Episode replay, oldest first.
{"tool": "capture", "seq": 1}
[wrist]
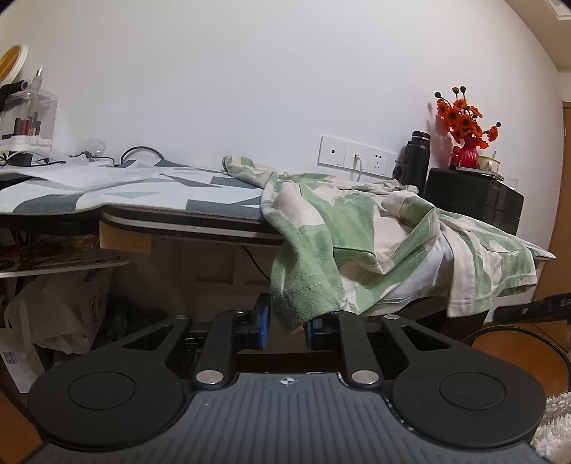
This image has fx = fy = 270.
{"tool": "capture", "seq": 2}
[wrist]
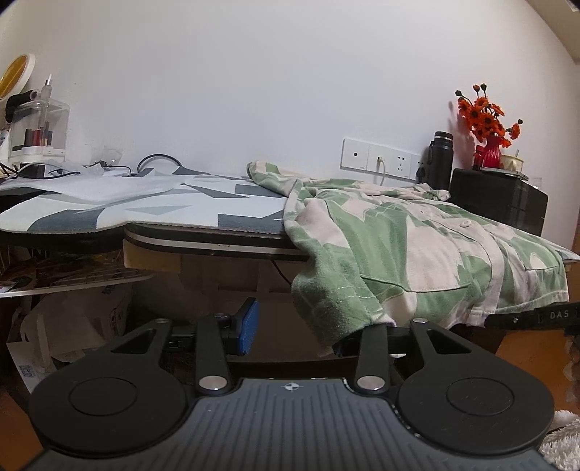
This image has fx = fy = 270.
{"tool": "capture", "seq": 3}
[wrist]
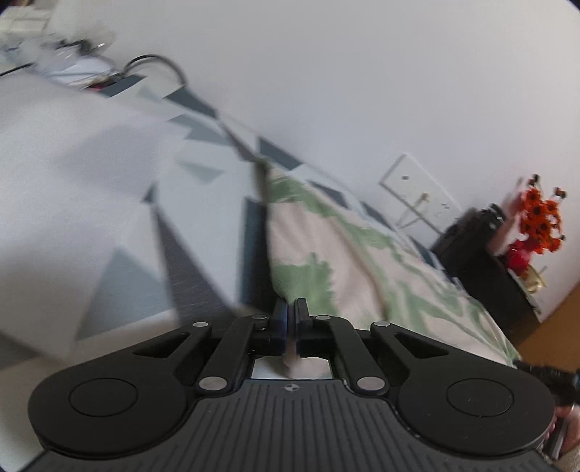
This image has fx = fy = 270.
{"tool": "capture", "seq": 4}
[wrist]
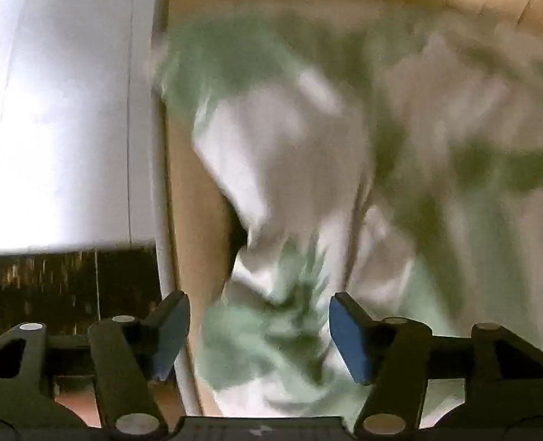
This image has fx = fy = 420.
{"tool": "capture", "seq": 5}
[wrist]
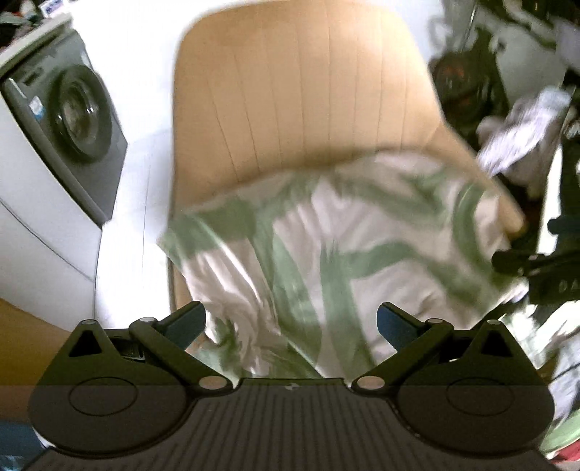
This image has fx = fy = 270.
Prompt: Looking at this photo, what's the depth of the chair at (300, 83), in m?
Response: 0.355

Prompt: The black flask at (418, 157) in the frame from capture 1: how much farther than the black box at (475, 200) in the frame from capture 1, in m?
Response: 0.125

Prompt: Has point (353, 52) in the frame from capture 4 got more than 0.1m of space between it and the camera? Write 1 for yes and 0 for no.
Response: 1

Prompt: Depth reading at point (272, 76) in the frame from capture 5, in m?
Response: 0.339

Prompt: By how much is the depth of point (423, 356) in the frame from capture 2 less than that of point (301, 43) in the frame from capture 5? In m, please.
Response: 0.250

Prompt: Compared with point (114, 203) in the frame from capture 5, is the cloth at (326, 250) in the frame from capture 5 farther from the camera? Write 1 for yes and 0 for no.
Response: 0

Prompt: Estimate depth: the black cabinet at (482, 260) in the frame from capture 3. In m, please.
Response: 0.686

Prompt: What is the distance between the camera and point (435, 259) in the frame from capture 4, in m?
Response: 0.214

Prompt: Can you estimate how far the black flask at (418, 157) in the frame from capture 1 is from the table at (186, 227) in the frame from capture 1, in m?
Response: 0.851

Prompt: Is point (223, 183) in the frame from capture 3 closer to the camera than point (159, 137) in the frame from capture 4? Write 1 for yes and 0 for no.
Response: 0

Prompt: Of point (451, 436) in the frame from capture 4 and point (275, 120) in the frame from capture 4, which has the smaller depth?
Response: point (451, 436) in the frame from capture 4

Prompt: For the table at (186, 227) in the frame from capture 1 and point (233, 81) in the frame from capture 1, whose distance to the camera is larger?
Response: point (233, 81) in the frame from capture 1

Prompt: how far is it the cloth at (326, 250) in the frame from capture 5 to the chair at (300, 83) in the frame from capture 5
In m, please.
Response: 0.257

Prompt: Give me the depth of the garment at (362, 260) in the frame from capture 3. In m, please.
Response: 0.246

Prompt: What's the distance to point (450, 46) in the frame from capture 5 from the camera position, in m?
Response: 1.195

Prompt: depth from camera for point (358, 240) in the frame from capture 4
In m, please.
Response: 0.207

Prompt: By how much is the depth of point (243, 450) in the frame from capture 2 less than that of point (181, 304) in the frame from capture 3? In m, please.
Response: 0.099

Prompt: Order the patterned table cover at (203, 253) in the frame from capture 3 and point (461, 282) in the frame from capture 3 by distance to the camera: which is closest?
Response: patterned table cover at (203, 253) in the frame from capture 3

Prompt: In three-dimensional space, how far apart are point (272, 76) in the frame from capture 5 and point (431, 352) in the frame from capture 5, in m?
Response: 0.389

